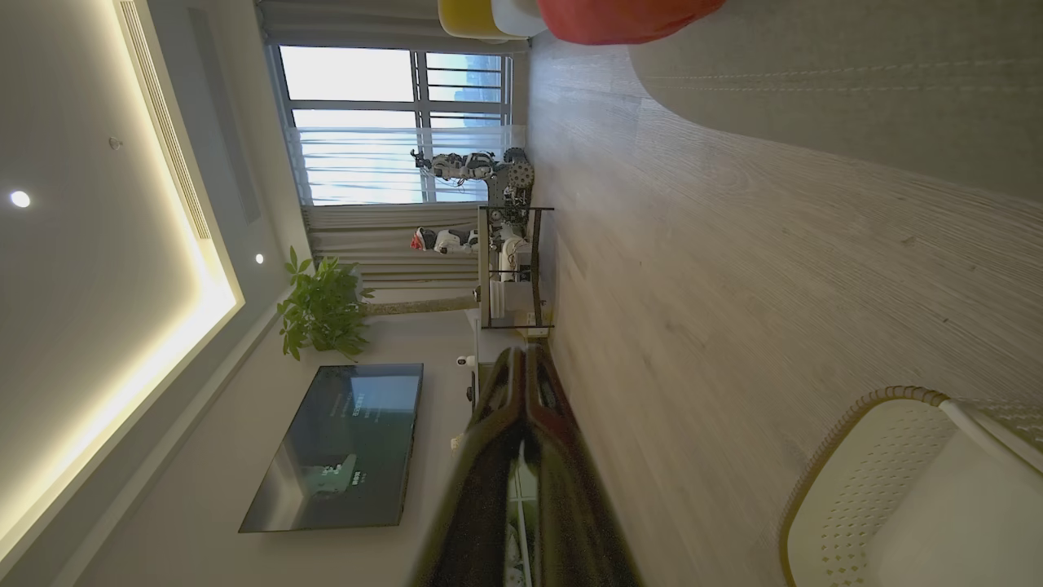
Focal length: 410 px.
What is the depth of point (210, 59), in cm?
305.3
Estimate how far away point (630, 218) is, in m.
1.277
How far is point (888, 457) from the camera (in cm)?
37.0
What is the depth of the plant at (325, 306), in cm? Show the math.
Real size: about 74.4 cm
Edges: (282, 302), (366, 311)
Size in the image = sqrt((366 - 282)^2 + (311 - 302)^2) = 84 px
Depth = focal length * real size / size in the image = 410 * 74.4 / 84 = 363.1 cm
